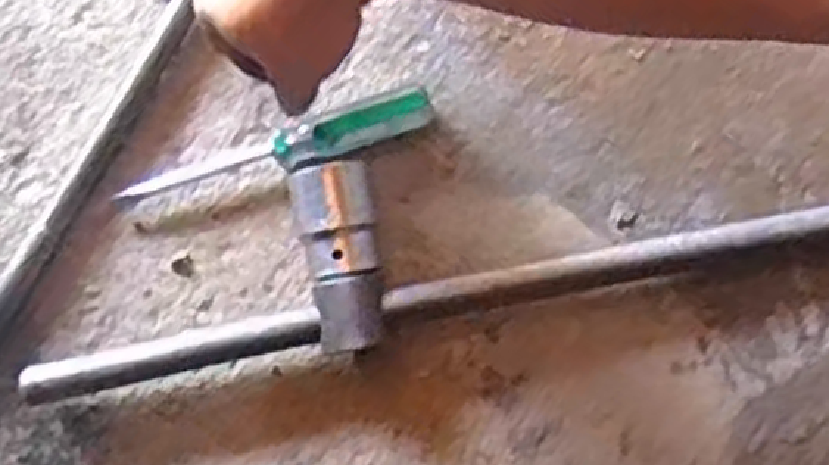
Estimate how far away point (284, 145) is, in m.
0.582
